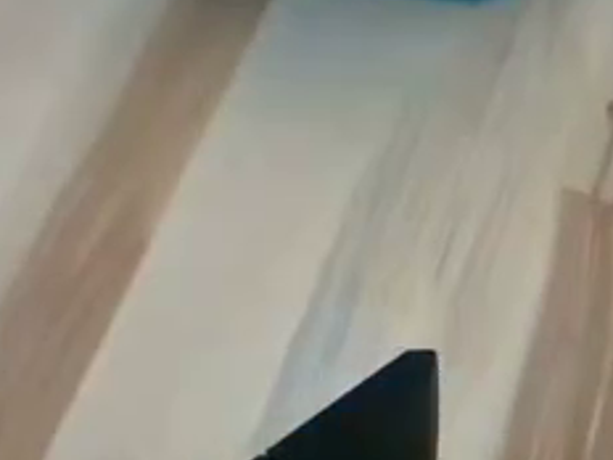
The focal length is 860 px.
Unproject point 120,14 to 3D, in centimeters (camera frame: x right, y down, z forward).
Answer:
(-4.9, -5.9, 25.2)

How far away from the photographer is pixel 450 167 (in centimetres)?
21.1

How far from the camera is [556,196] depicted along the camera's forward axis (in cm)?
20.1

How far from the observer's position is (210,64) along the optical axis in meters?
0.239

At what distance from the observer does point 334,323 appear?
0.677 ft

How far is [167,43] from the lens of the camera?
245 millimetres

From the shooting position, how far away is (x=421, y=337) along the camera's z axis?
0.199m

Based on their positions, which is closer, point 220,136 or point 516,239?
point 516,239

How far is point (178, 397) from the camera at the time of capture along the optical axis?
0.211m

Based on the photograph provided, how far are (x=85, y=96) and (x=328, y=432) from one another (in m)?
0.183

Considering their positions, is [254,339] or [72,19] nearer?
[254,339]

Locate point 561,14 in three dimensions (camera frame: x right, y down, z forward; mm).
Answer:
(67, -57, 217)

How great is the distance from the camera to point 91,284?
227mm

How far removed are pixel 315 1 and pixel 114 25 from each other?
0.184 ft

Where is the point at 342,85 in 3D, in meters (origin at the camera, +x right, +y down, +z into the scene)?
(0.010, -0.038, 0.227)

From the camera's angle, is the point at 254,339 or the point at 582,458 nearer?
the point at 582,458

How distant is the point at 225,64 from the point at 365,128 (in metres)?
0.044

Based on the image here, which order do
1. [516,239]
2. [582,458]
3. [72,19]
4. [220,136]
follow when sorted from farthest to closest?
[72,19]
[220,136]
[516,239]
[582,458]

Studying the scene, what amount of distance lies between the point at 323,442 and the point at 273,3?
0.182 m

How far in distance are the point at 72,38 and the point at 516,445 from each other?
163 millimetres

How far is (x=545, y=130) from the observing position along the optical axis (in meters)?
0.208

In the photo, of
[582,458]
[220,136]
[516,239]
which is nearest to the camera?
[582,458]

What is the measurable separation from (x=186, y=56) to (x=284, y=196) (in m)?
0.051
